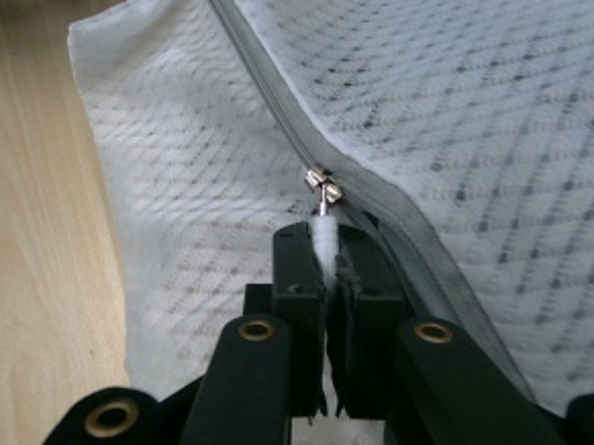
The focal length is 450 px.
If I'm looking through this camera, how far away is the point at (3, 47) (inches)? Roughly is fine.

Roughly 9 inches.

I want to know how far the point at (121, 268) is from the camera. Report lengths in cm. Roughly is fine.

16 centimetres, roughly.

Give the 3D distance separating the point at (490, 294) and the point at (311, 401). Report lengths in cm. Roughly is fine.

approx 4 centimetres

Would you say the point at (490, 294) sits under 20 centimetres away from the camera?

yes

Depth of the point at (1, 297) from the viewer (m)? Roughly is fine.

Roughly 0.16 metres.

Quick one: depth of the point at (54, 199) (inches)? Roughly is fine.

I'd say 7 inches.

